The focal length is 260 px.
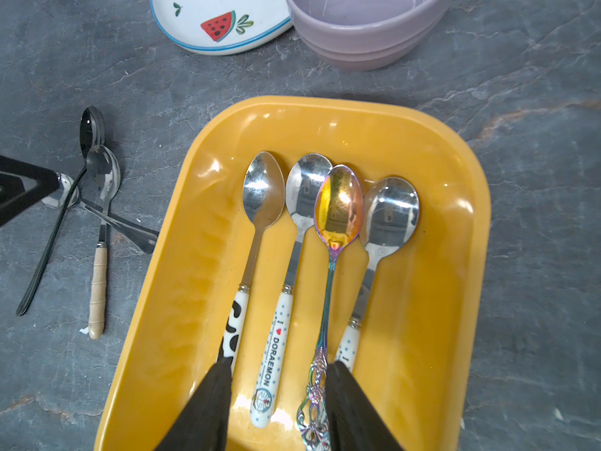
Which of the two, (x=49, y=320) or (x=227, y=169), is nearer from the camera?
(x=227, y=169)

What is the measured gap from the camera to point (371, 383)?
0.561ft

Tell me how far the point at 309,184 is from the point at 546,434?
0.624ft

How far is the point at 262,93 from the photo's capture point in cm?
23.7

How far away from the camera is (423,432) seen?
125 mm

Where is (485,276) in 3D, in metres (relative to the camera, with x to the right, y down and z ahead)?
(0.117, 0.030, 0.177)

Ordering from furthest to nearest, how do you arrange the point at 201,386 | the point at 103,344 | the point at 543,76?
the point at 103,344, the point at 543,76, the point at 201,386

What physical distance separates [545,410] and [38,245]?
0.434 metres

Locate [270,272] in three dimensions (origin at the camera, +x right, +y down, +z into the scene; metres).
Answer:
(-0.024, 0.034, 0.198)

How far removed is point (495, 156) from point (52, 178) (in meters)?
0.345

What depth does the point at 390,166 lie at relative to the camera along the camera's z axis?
0.585 ft

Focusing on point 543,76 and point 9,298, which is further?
point 9,298

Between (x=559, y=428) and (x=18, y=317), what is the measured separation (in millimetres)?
438

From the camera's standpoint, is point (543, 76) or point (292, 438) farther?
point (543, 76)

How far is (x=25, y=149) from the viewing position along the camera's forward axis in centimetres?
28.6

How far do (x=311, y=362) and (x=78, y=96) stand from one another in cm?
37.2

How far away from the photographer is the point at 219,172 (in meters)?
0.183

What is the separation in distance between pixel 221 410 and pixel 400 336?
130 mm

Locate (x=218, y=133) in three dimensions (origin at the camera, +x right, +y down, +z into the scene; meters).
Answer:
(-0.054, -0.056, 0.165)

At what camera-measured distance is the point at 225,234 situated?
0.204 meters

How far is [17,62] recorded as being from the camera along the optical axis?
0.323m

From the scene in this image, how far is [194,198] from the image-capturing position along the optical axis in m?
0.168

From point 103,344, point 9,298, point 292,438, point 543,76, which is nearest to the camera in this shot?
point 292,438
